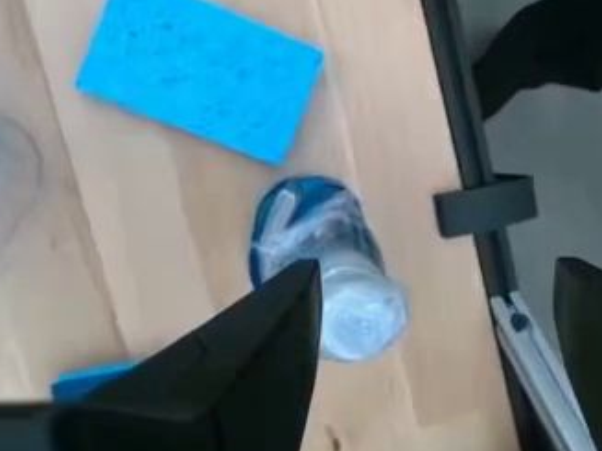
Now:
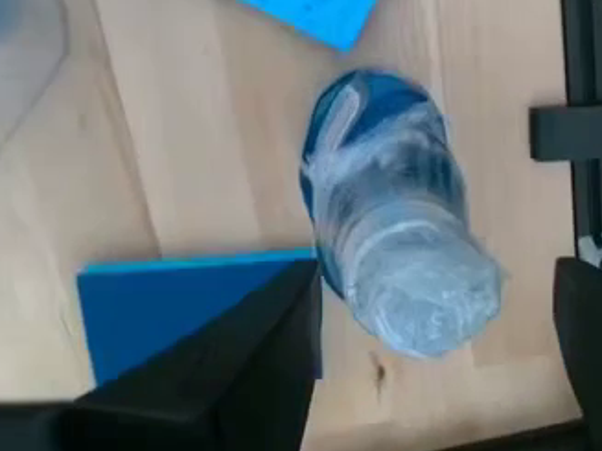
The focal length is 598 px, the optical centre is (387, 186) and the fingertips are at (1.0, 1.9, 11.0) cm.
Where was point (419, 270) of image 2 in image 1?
[349, 294]
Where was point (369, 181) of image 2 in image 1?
[307, 249]
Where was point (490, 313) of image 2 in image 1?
[403, 323]
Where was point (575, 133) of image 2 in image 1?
[472, 210]
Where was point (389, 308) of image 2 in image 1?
[332, 323]
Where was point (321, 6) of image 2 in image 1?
[255, 132]
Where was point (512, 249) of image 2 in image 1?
[435, 314]
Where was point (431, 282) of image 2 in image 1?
[358, 301]
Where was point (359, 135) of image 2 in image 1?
[298, 220]
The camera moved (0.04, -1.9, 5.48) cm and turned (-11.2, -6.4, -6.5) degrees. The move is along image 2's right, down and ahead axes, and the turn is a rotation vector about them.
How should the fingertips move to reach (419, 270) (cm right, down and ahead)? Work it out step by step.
Same point in image 1: (349, 294)
Lens distortion: small
With the camera's turn undone = (349, 294) rotated by (11.2, 6.4, 6.5) degrees = (411, 175)
Disparity in y = 175 − 270 = -95 px
Pixels from centre = 175 − 186 = -11 px
Depth = (focal length × move down − pixels from centre × move ahead) / disparity = (598 × (-1.9) − (-11) × 5.48) / (-95) = (-1136.2 − (-60.28)) / (-95) = -1075.92 / (-95) = 11.3 cm
Right of the camera = (x − centre x) × depth / focal length = (419 − 387) × 11.3 / 598 = 0.6 cm
Down from the camera = (y − centre y) × depth / focal length = (270 − 186) × 11.3 / 598 = 1.6 cm
Offset = (right, down, depth) − fingertips = (0.6, 1.6, 11.3) − (1.0, 1.9, 11.0) = (-0.4, -0.3, 0.3) cm
Between the fingers? maybe
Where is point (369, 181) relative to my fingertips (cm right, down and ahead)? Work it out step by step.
Same point in image 1: (307, 249)
Lens distortion: small
With the camera's turn undone = (307, 249) rotated by (11.2, 6.4, 6.5) degrees = (374, 126)
Disparity in y = 126 − 181 = -55 px
Pixels from centre = 126 − 186 = -60 px
Depth = (focal length × move down − pixels from centre × move ahead) / disparity = (598 × (-1.9) − (-60) × 5.48) / (-55) = (-1136.2 − (-328.8)) / (-55) = -807.4 / (-55) = 14.7 cm
Right of the camera = (x − centre x) × depth / focal length = (369 − 387) × 14.7 / 598 = -0.4 cm
Down from the camera = (y − centre y) × depth / focal length = (181 − 186) × 14.7 / 598 = -0.1 cm
Offset = (right, down, depth) − fingertips = (-0.4, -0.1, 14.7) − (1.0, 1.9, 11.0) = (-1.4, -2.0, 3.7) cm
Between the fingers? no
